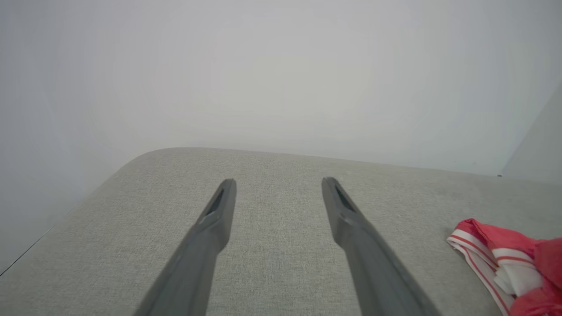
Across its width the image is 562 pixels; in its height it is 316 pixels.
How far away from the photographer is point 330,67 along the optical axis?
509 millimetres

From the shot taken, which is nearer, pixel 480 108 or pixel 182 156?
pixel 182 156

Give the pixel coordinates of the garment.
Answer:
[518,263]

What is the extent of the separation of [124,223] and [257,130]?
0.382 m

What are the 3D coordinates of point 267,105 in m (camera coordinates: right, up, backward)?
(-0.024, 0.120, -0.554)

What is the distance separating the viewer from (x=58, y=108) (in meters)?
0.551

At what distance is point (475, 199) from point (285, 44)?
0.462 metres

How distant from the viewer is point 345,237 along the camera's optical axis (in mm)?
83

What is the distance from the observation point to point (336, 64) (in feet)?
1.657

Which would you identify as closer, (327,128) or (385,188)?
(385,188)

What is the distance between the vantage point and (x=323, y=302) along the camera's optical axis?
19.5cm

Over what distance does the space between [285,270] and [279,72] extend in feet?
1.415

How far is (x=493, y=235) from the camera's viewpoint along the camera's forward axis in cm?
22.4

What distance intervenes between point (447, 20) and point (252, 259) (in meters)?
0.628

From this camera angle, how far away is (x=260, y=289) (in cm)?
20.4

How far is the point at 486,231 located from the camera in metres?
0.228

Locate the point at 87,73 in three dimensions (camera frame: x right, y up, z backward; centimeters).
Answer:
(-46.4, 19.2, -50.8)
